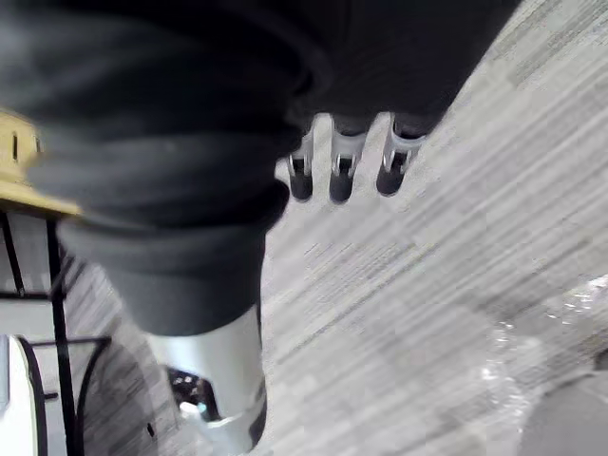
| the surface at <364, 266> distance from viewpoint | 23.2 inches |
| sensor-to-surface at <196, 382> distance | 3.0 inches |
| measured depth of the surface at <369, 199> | 24.0 inches |
